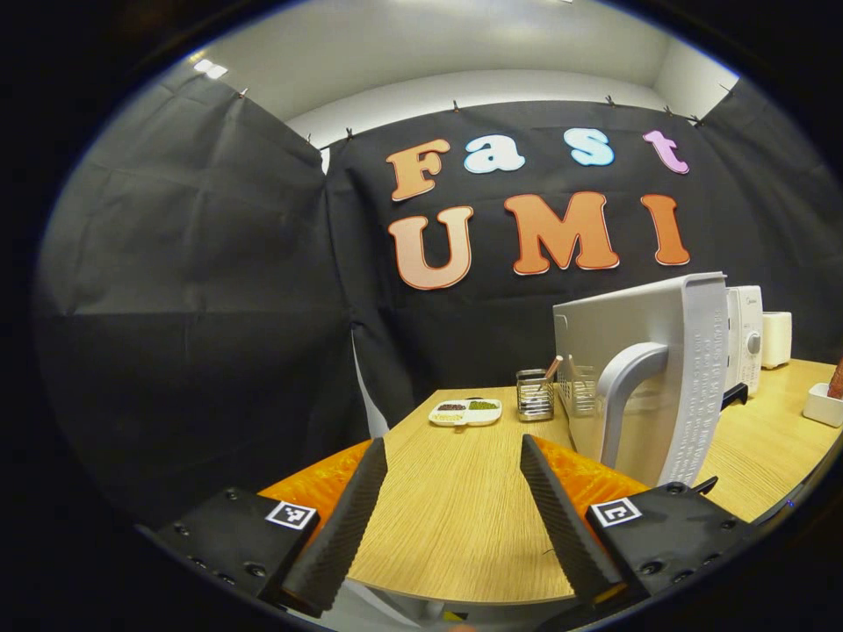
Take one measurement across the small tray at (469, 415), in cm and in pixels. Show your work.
Physical span ≈ 16.4 cm
Edges: (429, 413), (501, 411)
Apparent span = √((501 - 429)² + (413 - 411)²) = 72 px
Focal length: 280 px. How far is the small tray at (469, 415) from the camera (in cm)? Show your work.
Distance = focal length × physical span / apparent span = 280 × 16.4 / 72 = 63.8 cm
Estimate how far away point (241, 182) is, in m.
0.58
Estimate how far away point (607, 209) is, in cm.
78.3
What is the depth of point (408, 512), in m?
0.25
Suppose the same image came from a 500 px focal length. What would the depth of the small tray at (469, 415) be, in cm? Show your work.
Distance = focal length × physical span / apparent span = 500 × 16.4 / 72 = 113.9 cm
